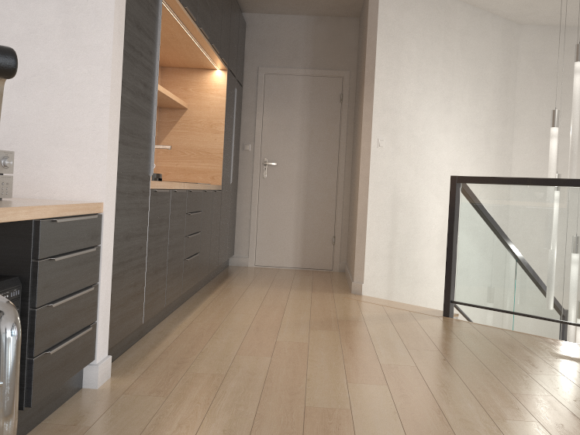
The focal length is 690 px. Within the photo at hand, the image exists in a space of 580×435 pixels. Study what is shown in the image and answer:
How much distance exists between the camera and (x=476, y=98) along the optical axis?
669cm

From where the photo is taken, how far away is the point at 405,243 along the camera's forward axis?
6.07 m

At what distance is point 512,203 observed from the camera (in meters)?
4.55

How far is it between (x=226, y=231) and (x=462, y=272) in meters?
2.58

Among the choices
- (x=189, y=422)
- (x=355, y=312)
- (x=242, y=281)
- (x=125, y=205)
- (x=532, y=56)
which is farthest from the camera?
(x=532, y=56)

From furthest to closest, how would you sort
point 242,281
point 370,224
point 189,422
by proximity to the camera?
point 242,281, point 370,224, point 189,422

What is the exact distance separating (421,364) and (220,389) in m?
1.12

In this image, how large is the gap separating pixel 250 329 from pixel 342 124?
364 centimetres

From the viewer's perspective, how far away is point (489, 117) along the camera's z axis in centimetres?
687

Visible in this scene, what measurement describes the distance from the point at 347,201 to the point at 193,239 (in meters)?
2.78

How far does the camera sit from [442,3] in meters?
6.22

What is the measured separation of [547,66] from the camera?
23.5ft

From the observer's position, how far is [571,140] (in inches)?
210

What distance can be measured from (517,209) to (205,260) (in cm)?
237

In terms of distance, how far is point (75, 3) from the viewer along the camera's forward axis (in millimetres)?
2737

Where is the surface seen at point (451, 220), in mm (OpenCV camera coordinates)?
(1143, 21, 4868)

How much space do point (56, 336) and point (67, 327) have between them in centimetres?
11

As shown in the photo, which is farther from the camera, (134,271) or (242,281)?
(242,281)

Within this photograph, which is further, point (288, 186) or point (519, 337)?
point (288, 186)

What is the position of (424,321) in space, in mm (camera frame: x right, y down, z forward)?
(910, 702, 4677)

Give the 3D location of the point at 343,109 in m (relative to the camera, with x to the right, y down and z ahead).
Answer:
(0.56, -1.14, 7.25)

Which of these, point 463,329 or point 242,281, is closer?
point 463,329

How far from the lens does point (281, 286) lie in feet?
19.6
